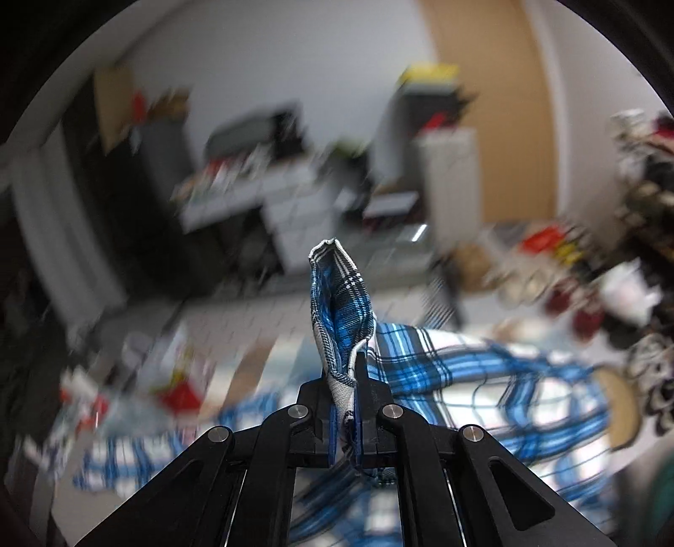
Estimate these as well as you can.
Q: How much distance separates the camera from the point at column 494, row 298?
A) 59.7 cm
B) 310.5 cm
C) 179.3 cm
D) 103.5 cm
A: D
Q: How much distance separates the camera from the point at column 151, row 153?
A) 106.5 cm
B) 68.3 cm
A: A
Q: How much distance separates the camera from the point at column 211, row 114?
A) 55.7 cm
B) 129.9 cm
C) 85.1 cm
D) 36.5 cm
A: B
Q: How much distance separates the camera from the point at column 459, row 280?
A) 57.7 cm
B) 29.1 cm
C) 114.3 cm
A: C
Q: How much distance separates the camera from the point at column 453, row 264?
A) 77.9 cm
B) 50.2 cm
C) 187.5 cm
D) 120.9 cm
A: D
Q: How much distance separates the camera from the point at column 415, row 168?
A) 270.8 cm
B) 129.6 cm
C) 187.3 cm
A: B
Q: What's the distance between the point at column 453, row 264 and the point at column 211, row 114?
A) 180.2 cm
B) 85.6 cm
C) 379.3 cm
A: A
